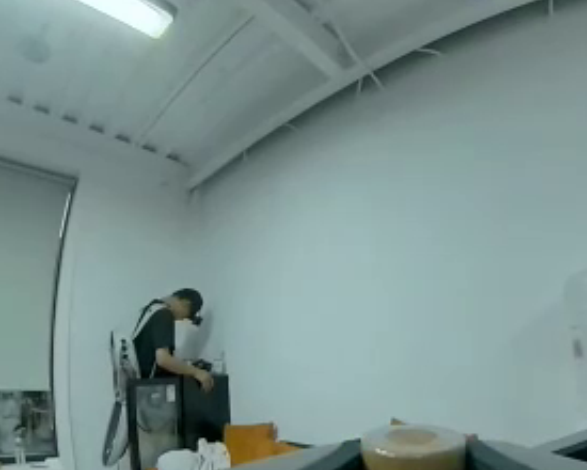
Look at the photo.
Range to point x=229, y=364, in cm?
Estimated at 251.2 centimeters.
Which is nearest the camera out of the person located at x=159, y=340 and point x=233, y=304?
The person located at x=159, y=340, by the look of it.
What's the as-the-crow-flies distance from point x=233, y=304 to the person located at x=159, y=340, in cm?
My estimate is 63.9 centimeters.
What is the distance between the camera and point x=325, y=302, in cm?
188.6 centimeters from the camera.
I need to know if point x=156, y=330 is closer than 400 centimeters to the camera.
Yep
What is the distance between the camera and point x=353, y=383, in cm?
159.3 centimeters.
